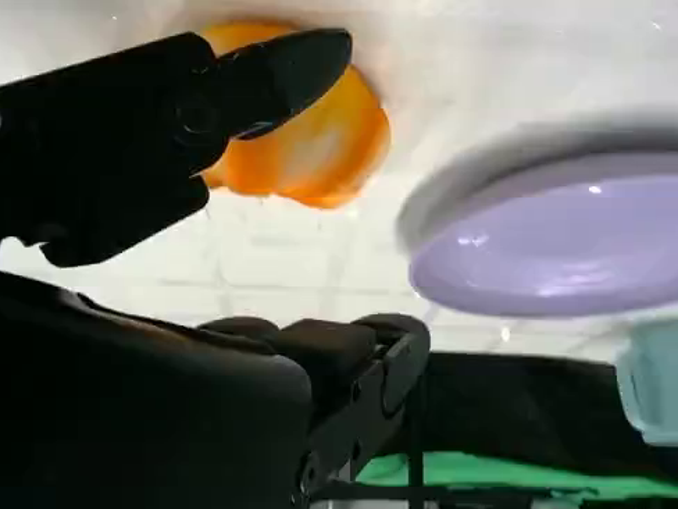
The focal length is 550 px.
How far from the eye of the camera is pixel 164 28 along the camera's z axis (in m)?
0.191

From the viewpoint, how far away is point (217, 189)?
0.288 m

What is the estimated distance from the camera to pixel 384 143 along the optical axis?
219 mm

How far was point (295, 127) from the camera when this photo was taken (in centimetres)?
19.1

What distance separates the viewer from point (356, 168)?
0.698ft

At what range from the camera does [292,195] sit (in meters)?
0.214

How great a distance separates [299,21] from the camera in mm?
188
